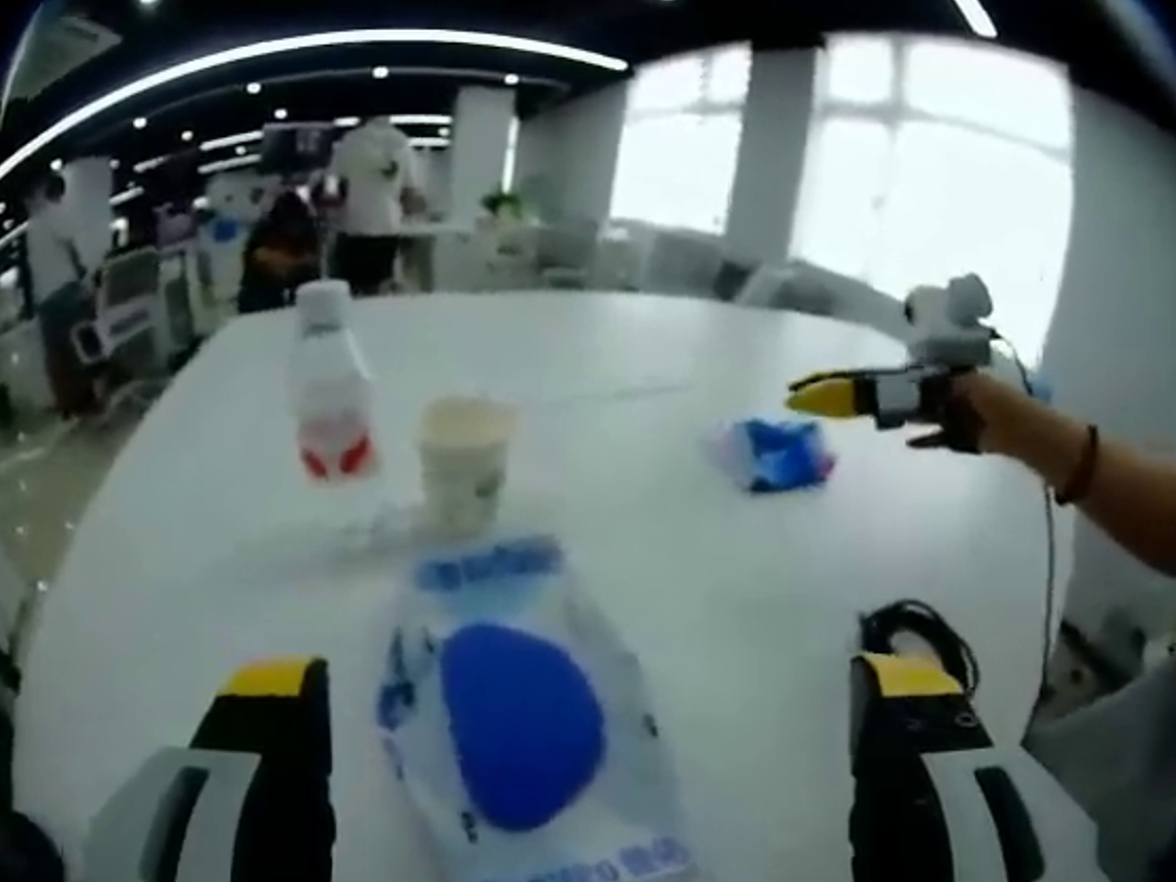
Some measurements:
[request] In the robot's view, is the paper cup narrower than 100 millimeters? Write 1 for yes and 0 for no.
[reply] 1
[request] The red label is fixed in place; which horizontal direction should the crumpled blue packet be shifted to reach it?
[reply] Left
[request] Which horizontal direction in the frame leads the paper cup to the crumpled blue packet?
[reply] Right
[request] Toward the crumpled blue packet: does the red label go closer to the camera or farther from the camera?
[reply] Farther
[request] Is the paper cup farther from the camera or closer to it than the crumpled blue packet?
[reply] Closer
